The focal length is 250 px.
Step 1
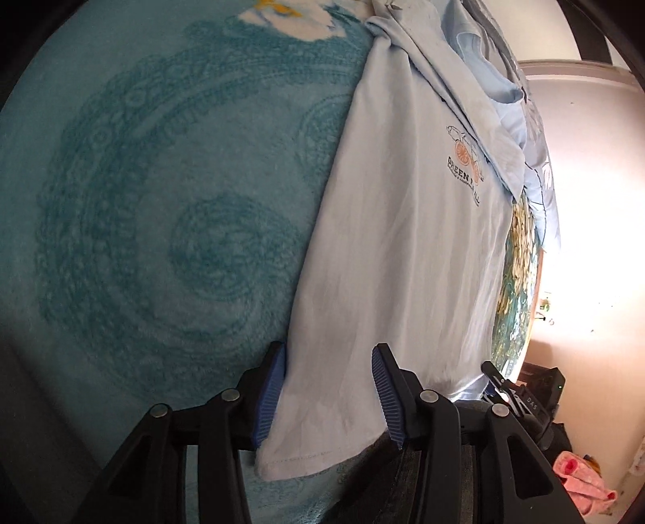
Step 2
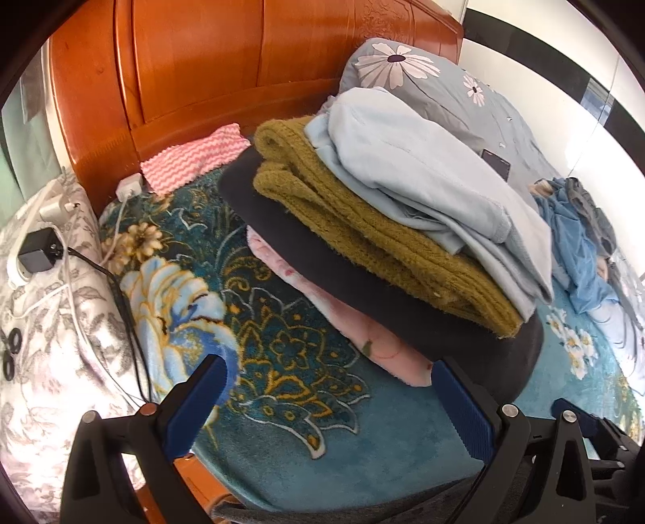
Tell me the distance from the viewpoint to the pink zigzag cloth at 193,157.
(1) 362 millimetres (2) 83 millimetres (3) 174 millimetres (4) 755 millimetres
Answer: 1
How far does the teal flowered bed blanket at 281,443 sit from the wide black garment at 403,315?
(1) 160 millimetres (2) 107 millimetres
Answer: 1
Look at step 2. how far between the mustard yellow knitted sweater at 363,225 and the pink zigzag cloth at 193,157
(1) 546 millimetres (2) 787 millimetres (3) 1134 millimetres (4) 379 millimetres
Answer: 4
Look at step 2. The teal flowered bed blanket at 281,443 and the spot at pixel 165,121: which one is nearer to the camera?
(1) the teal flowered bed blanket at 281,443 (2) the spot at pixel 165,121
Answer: 1
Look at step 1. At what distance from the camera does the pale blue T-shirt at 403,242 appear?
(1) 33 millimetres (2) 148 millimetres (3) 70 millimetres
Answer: 2
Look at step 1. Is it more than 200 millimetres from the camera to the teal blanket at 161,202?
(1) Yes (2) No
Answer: 2
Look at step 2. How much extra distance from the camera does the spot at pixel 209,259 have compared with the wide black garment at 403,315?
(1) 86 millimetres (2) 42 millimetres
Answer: 1
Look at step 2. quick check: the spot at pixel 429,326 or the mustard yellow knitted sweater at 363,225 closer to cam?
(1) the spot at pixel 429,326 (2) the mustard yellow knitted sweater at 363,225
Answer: 2
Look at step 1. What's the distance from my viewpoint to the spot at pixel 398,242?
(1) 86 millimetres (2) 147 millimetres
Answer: 2
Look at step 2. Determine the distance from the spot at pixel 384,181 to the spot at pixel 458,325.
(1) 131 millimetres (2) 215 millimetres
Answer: 1
